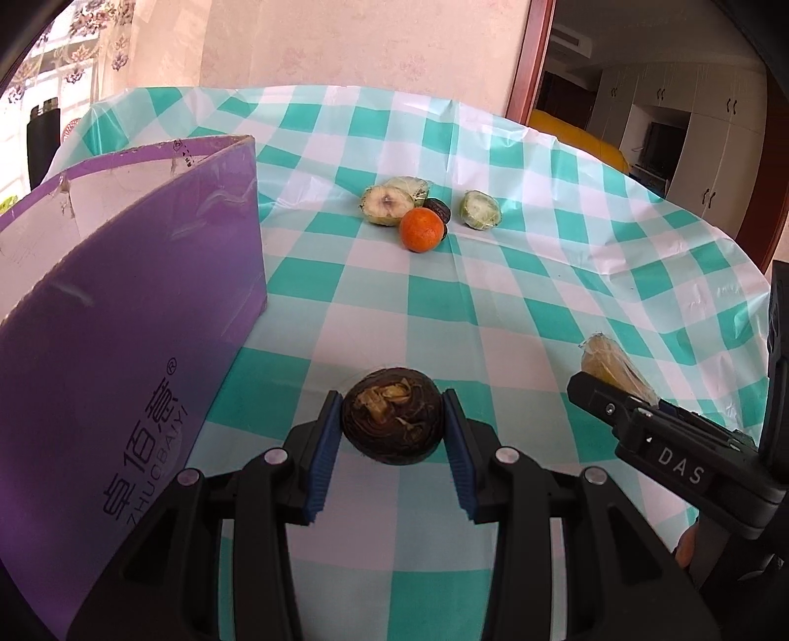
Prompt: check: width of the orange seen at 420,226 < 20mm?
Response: No.

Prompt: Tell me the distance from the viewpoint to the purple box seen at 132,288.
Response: 66mm.

